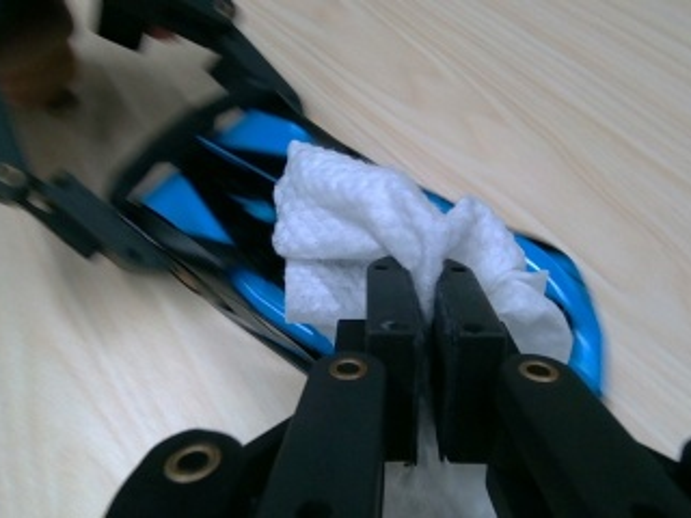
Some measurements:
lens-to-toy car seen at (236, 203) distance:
14.0 centimetres
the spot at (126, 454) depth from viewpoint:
12.9 centimetres
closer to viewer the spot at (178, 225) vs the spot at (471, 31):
the spot at (178, 225)
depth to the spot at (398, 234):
9.9 centimetres
